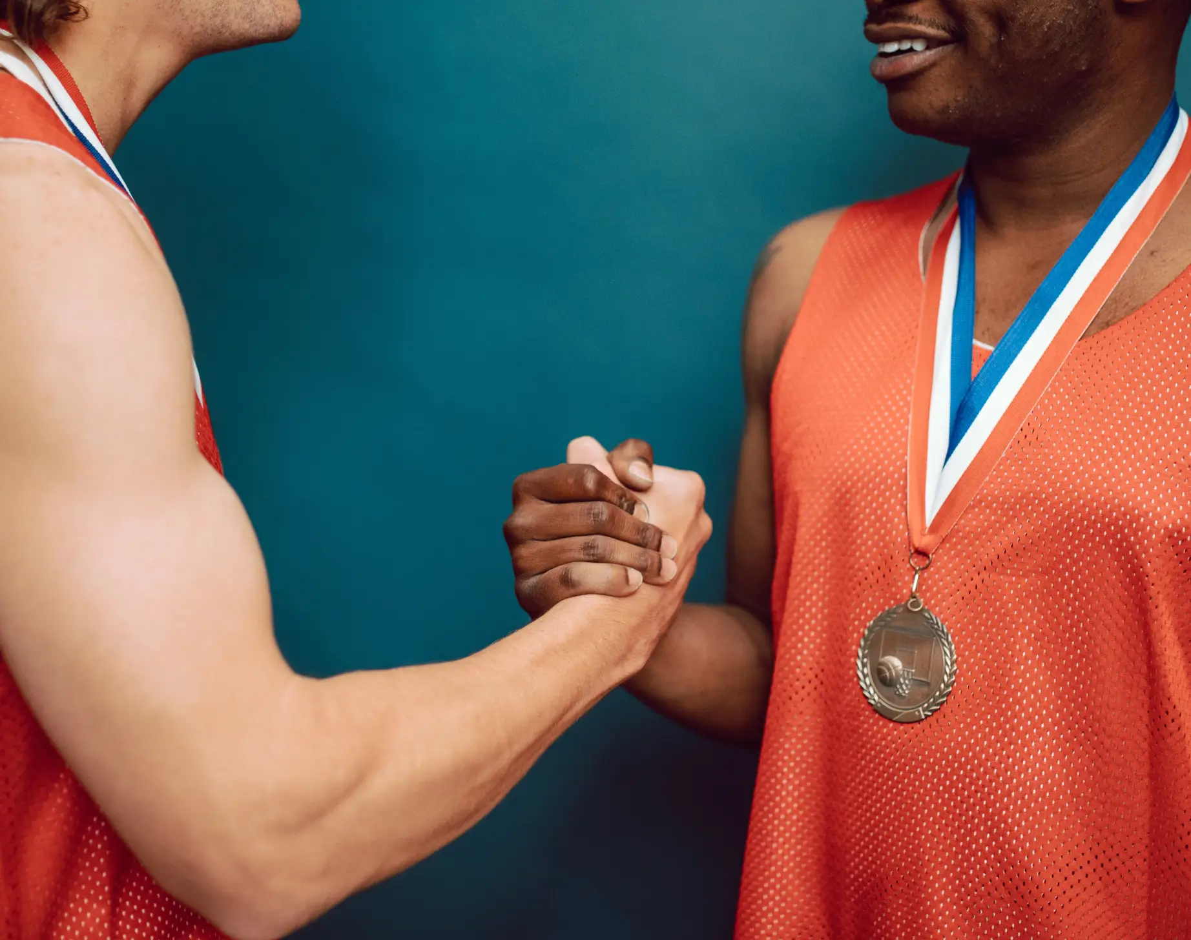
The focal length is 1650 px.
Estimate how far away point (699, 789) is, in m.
1.155
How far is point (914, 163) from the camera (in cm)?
107.3
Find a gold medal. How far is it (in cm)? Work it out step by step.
Pixel: (907, 659)
Edges: (901, 722), (915, 556)
Size in pixels = sqrt((915 - 901)**2 + (722 - 556)**2) = 167 px
Real size ~ 8.7 cm
Distance = focal length * real size / size in pixels = 1650 * 8.7 / 167 = 86.0 cm
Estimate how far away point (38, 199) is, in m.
0.662
